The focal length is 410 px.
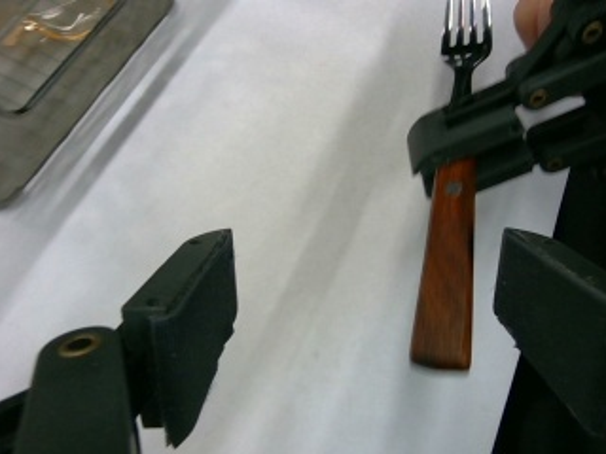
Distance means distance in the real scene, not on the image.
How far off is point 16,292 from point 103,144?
78mm

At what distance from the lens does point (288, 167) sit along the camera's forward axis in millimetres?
213

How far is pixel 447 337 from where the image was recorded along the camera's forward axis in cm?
11.4

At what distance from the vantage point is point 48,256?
193 millimetres

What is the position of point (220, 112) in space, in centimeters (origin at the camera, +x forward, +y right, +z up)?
(22.1, -4.3, 6.1)

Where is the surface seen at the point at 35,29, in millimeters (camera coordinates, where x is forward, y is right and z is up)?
(196, -122, 91)

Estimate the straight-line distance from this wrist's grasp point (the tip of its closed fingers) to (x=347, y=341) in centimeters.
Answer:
8.7

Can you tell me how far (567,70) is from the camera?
0.398 feet

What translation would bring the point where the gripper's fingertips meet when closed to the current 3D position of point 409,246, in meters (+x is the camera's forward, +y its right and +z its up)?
(0.091, 0.036, -0.002)

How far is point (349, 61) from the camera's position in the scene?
0.777ft

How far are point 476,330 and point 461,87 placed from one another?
115 millimetres

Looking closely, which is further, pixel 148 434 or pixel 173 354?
pixel 148 434

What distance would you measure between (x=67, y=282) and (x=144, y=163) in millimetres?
65

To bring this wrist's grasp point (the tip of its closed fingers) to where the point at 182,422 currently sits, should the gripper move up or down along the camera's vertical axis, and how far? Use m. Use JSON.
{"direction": "down", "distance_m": 0.027}

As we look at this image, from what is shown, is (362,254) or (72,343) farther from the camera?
(362,254)

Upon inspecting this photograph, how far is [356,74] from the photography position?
0.769 ft

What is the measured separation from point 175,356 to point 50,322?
14.6cm

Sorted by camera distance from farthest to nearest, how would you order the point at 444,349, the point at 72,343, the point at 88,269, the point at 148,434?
the point at 88,269 → the point at 148,434 → the point at 444,349 → the point at 72,343

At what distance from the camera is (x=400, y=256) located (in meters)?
0.202

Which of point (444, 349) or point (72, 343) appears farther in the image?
point (444, 349)

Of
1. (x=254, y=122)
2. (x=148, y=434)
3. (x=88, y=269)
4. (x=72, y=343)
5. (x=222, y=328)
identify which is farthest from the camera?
(x=254, y=122)

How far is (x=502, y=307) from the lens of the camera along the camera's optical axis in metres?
0.095

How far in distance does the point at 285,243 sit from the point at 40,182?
0.119 meters

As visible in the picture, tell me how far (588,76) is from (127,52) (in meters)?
0.210

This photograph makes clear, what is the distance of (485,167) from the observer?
145mm

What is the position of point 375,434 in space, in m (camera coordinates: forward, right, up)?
(0.176, 0.032, -0.090)

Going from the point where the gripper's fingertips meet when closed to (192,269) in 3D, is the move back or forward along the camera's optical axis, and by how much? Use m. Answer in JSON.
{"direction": "back", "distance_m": 0.031}
